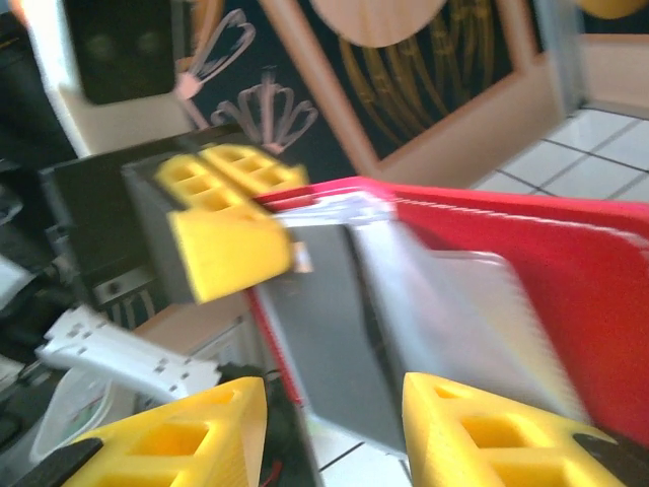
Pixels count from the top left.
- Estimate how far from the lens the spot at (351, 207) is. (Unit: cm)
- Approximately 11.5 centimeters.
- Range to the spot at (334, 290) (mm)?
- Approximately 126 millimeters.
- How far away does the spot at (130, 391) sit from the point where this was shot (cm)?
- Approximately 78.0 centimeters.
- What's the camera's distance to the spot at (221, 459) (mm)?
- Approximately 60 millimeters.
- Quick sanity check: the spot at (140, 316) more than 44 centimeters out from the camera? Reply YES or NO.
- YES.
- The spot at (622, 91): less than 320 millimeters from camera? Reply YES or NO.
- NO.
